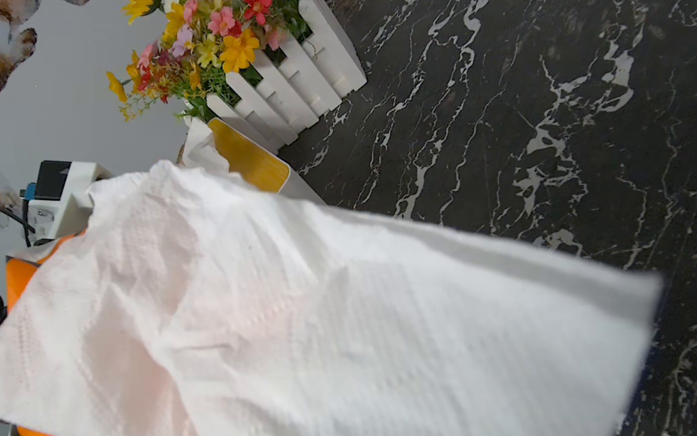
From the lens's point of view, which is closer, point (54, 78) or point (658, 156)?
point (658, 156)

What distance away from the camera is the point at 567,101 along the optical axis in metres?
0.36

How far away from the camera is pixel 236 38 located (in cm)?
42.3

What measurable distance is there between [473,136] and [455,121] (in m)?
0.03

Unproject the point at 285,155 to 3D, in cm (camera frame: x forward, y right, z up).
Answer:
(55.4, -8.8, 7.6)

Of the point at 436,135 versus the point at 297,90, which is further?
the point at 297,90

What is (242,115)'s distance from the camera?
20.54 inches

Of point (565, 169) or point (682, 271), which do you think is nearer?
point (682, 271)

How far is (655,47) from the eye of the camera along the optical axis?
33.8cm

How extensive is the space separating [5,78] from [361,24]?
48.3cm

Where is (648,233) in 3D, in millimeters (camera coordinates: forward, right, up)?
(277, 186, -11)

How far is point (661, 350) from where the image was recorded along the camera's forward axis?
243mm

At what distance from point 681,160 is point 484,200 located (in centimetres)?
12.1

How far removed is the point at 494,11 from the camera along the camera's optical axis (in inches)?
17.90

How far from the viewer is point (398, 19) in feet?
1.81

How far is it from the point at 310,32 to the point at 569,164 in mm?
298

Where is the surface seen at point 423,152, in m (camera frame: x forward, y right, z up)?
(0.418, 0.070, 0.057)

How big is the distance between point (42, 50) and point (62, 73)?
0.03m

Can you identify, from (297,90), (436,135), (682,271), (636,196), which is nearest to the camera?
(682,271)

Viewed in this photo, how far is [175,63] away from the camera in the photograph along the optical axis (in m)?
0.48

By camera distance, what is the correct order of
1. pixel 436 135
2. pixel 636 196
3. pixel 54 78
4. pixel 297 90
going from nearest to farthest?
pixel 636 196, pixel 436 135, pixel 297 90, pixel 54 78

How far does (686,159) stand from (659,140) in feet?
0.07

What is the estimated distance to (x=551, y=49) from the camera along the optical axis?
0.39 meters
